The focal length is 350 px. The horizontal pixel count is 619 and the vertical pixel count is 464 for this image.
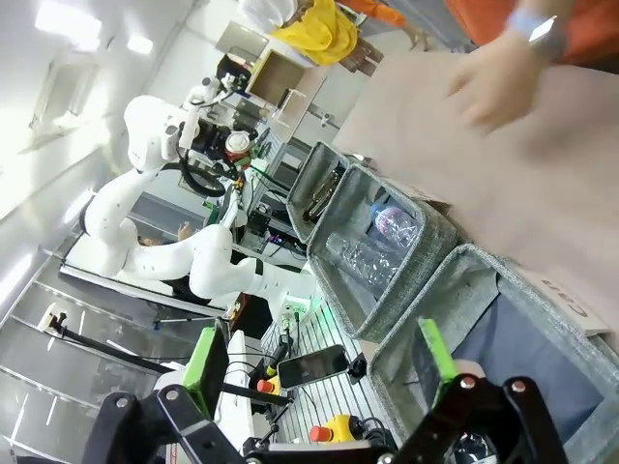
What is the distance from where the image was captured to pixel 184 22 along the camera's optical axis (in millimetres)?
4731

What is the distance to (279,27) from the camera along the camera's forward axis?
2.167 metres

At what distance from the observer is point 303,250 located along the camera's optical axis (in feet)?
9.020

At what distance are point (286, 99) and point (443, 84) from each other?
1.777 metres

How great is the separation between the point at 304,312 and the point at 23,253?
11.190 feet

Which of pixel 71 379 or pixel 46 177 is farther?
pixel 46 177

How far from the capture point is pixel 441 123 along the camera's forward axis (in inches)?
25.16

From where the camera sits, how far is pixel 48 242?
11.035 feet

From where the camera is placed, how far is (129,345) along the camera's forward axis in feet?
10.565

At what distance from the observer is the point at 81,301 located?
3187mm

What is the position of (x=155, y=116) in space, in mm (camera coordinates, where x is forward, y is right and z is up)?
(711, -353, 277)

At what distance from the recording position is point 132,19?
3038 millimetres

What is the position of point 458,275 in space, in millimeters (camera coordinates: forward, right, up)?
(408, 184, -45)

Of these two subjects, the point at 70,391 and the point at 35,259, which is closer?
the point at 70,391

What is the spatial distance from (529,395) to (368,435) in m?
0.675

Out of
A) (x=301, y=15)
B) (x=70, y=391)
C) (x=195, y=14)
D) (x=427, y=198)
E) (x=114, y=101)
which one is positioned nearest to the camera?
(x=427, y=198)

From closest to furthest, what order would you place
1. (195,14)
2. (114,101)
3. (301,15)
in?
(301,15), (114,101), (195,14)

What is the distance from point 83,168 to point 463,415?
4.753 meters

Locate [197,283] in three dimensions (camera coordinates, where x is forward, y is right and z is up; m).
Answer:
(1.043, -0.349, -0.140)

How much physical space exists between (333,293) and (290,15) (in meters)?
2.238

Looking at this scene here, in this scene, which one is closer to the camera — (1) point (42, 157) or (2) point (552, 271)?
(2) point (552, 271)

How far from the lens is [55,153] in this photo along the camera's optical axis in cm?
280.4

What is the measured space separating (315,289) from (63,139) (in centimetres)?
329.3
